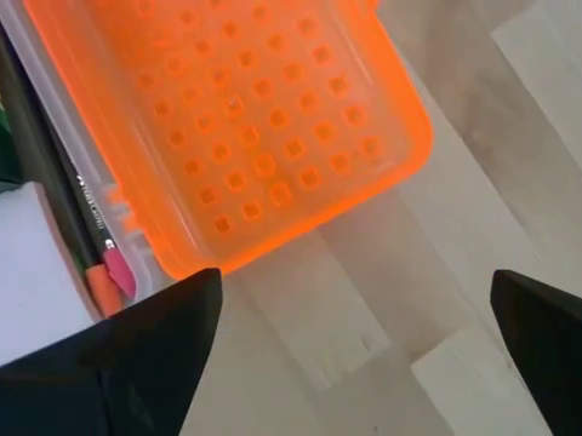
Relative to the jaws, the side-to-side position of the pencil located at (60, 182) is 14.3 cm left.
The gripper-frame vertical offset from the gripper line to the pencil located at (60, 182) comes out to 0.5 cm up.
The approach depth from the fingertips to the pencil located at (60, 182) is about 9.0 cm.
